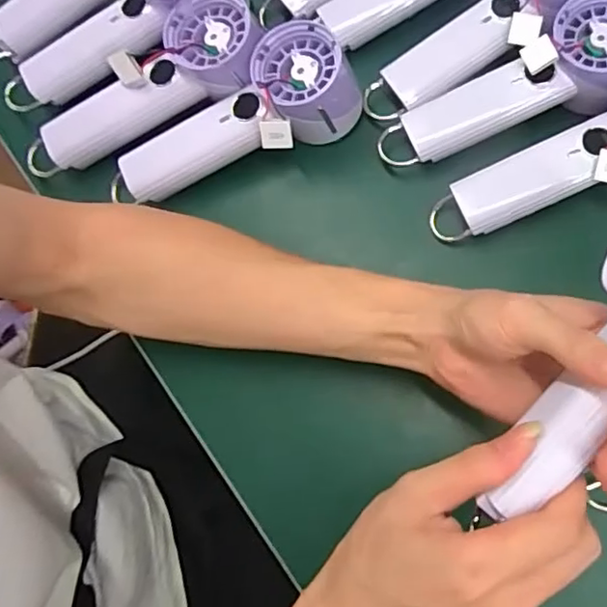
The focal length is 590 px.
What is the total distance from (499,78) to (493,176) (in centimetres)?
7.1

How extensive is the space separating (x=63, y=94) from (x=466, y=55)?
0.297 metres

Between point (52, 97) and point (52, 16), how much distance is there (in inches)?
2.61

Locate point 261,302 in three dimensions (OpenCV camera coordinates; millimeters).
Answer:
(-22, -1, 351)

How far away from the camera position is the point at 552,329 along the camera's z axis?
9.72 inches

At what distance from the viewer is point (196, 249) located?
364 millimetres

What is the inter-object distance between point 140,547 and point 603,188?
0.422 meters

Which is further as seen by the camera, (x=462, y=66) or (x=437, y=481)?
(x=462, y=66)

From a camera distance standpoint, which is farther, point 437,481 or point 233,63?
point 233,63

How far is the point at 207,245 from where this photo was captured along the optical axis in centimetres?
36.6

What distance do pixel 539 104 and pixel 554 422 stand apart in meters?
0.241

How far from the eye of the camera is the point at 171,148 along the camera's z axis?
1.395 ft

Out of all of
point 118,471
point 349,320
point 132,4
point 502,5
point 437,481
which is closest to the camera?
point 437,481

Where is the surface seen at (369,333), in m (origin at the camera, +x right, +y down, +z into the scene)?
(0.039, 0.016, 0.334)

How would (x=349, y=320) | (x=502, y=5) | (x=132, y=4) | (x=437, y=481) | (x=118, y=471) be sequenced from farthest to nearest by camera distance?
(x=118, y=471), (x=132, y=4), (x=502, y=5), (x=349, y=320), (x=437, y=481)

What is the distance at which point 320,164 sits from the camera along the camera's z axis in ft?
1.444

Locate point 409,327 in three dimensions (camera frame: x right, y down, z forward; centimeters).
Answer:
(6.0, 1.3, 32.3)

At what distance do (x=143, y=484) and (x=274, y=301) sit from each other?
241 mm

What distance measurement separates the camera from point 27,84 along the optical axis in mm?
471

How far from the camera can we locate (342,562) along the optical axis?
0.917 ft

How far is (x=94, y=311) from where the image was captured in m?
0.383

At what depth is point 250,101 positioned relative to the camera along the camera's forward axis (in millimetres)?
406
